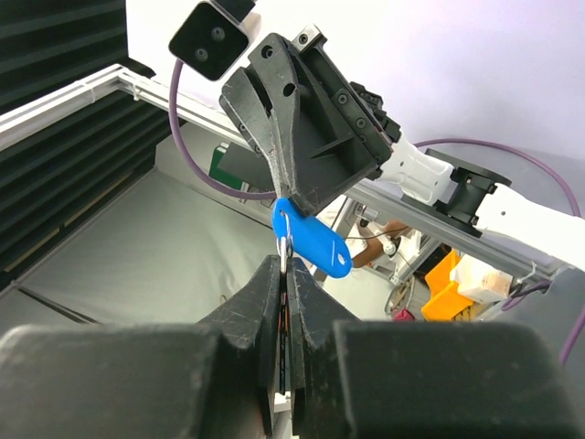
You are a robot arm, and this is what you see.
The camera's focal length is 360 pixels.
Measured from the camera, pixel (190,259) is 2.9 meters away.
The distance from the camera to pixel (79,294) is 2.6 meters.
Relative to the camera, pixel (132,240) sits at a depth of 3.0 meters.
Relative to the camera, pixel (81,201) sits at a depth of 3.0 meters.
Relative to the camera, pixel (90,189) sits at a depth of 3.0 meters.
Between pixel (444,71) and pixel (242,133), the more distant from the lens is pixel (444,71).
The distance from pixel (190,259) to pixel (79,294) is 0.8 meters.
